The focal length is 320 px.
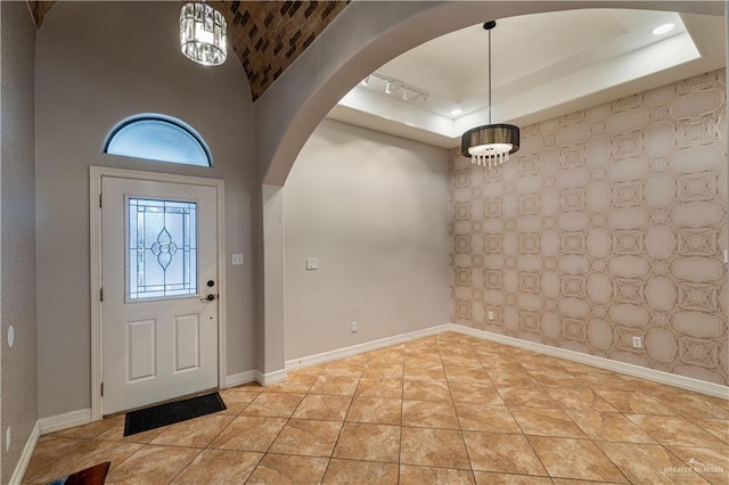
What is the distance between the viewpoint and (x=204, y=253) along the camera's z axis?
3.22m

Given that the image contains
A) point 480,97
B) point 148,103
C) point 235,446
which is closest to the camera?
point 235,446

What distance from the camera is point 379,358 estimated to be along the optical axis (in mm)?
4160

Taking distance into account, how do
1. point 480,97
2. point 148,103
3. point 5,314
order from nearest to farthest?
point 5,314 < point 148,103 < point 480,97

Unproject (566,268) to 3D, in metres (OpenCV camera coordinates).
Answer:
(2.59, 0.33, 4.13)

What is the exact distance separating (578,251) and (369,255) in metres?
2.64

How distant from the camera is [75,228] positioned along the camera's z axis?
2654 millimetres

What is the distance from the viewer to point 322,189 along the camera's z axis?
408cm

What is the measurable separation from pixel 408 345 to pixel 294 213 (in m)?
2.50

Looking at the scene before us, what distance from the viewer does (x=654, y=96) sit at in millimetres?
3441

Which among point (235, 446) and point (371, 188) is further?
point (371, 188)

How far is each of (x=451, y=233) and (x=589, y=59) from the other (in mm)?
2905

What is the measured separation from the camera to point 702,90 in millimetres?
3148

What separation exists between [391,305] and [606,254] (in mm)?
2739

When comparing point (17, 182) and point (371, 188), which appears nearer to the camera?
point (17, 182)

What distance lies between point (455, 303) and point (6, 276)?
17.0 feet

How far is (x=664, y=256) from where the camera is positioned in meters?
3.36

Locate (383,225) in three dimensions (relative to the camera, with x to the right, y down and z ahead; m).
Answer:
(0.27, -0.24, 4.66)

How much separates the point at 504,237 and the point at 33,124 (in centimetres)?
523

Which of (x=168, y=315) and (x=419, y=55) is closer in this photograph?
(x=168, y=315)

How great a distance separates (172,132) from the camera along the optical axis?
317cm

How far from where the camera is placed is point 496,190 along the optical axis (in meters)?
4.86

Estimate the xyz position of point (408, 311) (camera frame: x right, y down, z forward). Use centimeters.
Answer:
(67, 105, 491)
